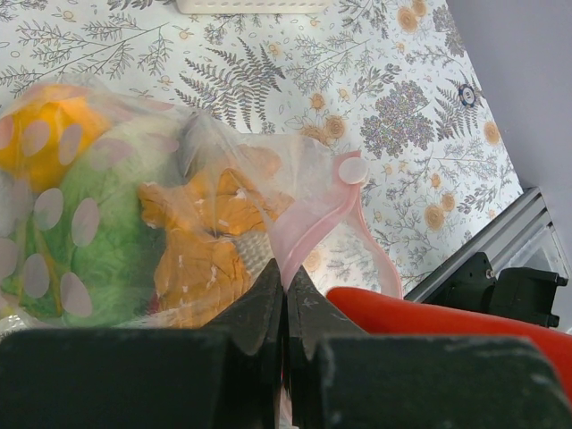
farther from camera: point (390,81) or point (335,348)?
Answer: point (390,81)
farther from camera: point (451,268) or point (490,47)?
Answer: point (490,47)
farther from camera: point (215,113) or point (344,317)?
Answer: point (215,113)
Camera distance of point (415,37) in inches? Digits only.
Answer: 23.1
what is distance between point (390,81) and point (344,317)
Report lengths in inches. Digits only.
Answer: 20.7
